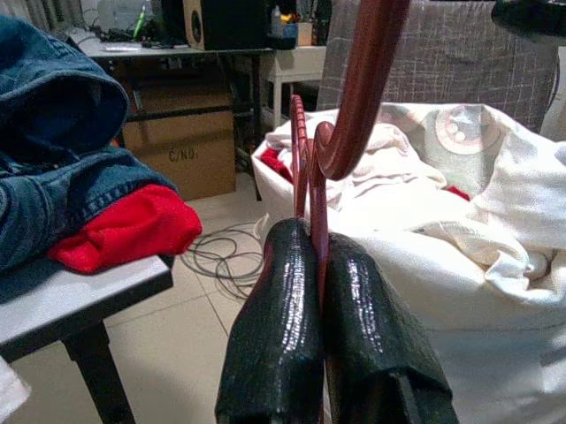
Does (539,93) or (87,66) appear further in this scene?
(539,93)

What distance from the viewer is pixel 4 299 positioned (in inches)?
8.37

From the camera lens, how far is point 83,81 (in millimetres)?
262

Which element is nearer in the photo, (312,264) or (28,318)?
(312,264)

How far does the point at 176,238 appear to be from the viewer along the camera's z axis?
10.56 inches

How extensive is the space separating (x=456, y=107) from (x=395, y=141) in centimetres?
16.2

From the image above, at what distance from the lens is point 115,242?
24.0cm

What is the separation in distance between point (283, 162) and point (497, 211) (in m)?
0.20

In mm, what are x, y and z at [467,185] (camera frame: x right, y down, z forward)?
(254, -39, 501)

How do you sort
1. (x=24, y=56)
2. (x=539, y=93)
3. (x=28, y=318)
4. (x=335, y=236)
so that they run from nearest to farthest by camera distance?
(x=335, y=236), (x=28, y=318), (x=24, y=56), (x=539, y=93)

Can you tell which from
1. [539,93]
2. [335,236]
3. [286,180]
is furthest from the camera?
[539,93]

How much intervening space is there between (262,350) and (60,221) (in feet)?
0.72

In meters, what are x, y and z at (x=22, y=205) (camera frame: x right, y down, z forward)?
(-0.146, -0.004, 0.197)

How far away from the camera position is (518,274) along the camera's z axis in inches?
8.73

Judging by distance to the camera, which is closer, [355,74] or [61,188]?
[355,74]

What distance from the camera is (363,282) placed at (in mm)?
68

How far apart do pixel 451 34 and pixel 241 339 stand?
0.70 m

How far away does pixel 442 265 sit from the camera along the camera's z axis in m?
0.25

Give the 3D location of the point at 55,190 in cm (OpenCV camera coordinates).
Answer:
(-14.0, -1.4, 21.5)

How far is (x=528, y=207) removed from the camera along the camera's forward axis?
0.781 feet

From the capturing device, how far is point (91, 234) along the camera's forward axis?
0.808ft

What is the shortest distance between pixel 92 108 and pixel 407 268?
0.27 m
